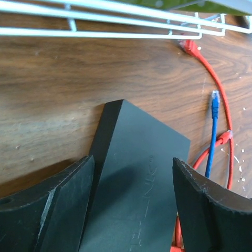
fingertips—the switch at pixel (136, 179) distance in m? 0.022
